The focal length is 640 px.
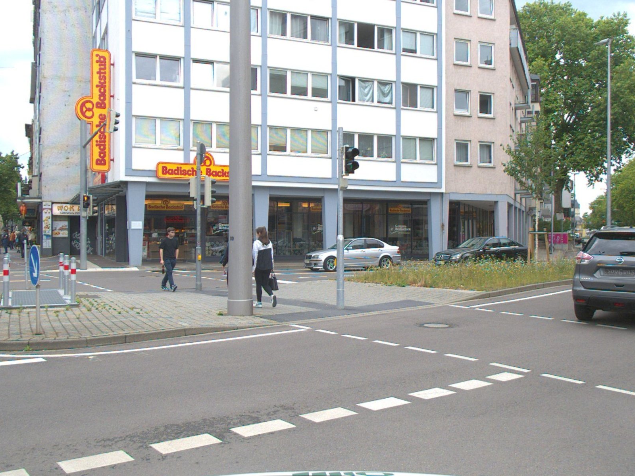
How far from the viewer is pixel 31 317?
11.6 metres

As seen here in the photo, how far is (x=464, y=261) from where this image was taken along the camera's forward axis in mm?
21305

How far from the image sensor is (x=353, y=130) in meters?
34.0

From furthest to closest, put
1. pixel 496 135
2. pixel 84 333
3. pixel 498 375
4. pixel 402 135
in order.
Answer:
pixel 496 135 → pixel 402 135 → pixel 84 333 → pixel 498 375

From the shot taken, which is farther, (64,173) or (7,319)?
(64,173)

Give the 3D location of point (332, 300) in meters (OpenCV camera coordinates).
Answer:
(0.36, 1.43, 15.46)

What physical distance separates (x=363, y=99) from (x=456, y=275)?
18713mm

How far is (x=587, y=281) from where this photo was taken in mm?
10961

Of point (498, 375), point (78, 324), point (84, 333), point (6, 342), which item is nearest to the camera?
point (498, 375)

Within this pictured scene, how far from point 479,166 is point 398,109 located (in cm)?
633

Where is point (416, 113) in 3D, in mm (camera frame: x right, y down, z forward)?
(5476, -6595, 35652)

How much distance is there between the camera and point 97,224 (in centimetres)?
4363

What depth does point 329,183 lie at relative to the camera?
33407 millimetres

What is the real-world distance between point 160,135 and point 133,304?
57.5 ft

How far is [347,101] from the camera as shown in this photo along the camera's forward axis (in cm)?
3454

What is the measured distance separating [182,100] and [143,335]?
22.3 m

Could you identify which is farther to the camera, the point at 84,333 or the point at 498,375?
the point at 84,333

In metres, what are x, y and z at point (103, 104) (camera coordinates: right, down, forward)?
(-10.37, -6.18, 30.93)

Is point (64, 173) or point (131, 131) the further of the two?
point (64, 173)

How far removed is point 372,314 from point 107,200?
94.6ft

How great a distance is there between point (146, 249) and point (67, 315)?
23.1m

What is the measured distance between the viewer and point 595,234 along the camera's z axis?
1127cm

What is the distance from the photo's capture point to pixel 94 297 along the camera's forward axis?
52.0ft
